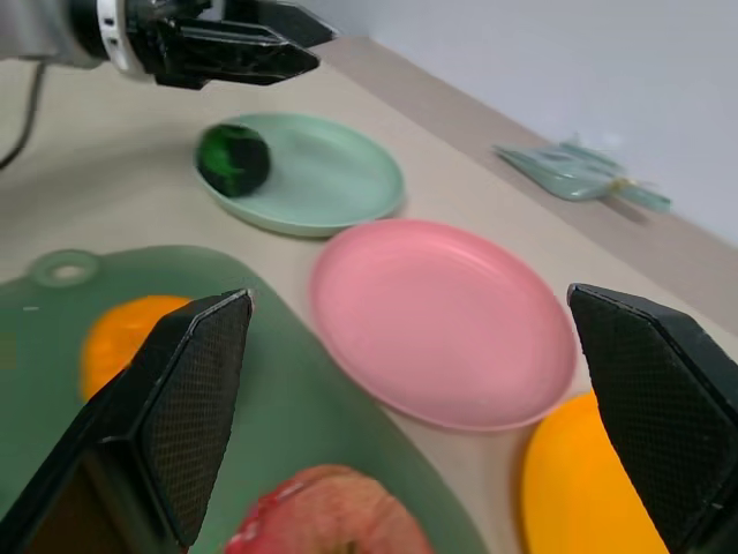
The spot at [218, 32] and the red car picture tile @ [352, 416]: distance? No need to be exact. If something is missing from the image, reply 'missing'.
missing
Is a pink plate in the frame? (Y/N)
Y
